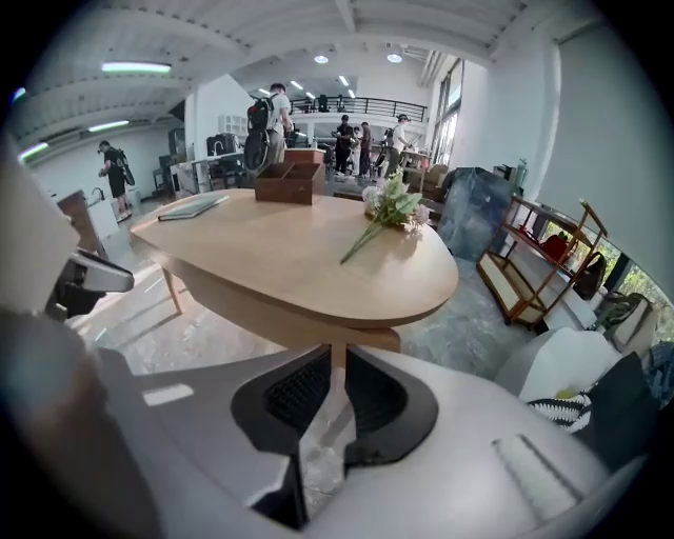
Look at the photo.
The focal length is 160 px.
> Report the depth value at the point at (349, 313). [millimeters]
144 mm
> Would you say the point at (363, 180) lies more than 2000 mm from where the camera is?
yes
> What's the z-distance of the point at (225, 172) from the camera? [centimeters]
255.1 cm
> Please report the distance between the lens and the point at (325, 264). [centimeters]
20.2 cm
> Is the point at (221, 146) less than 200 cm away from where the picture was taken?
no
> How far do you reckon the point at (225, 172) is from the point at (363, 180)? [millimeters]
2935 mm
